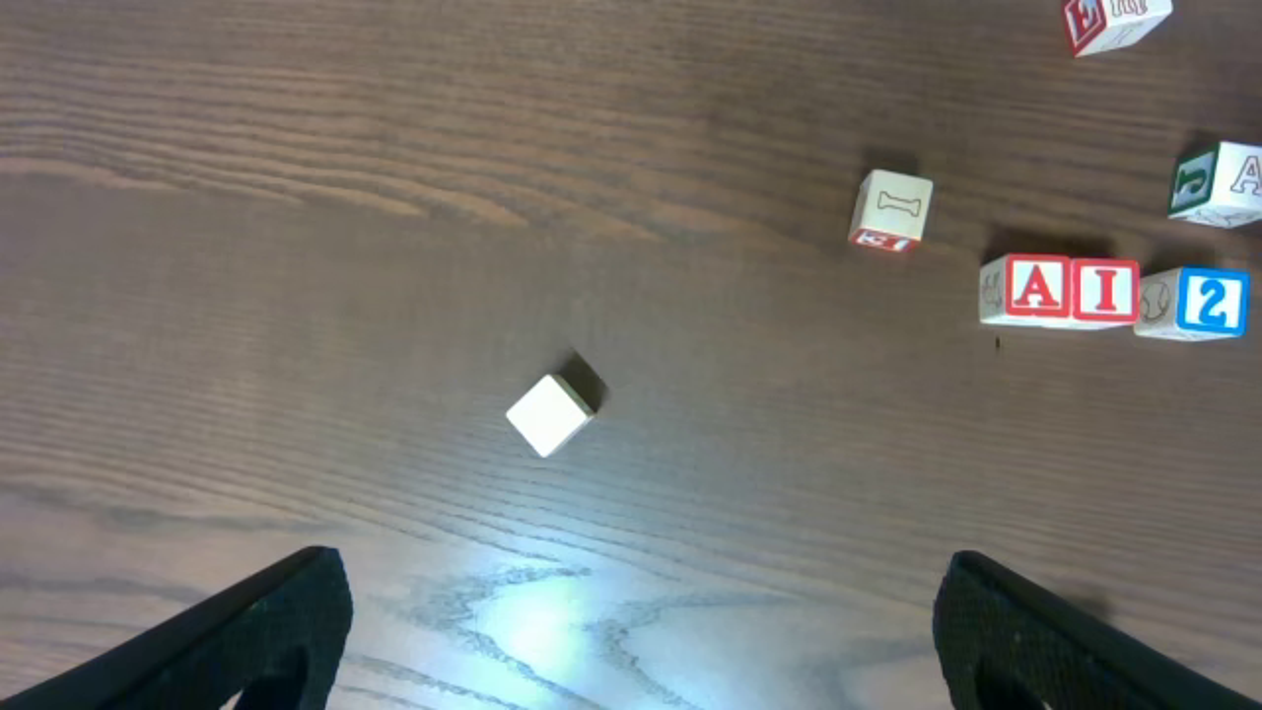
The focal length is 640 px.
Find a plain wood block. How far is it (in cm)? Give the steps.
Pixel: (549, 413)
Opposite edges: (525, 436), (573, 392)
Size in pixels = √((573 − 525)² + (436 − 392)²) = 65 px
True size ≈ 3.3 cm
Distance = focal length × true size / size in pixels = 640 × 3.3 / 65 = 32.5 cm
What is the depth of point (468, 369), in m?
0.356
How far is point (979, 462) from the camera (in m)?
0.325
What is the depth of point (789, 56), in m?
0.348
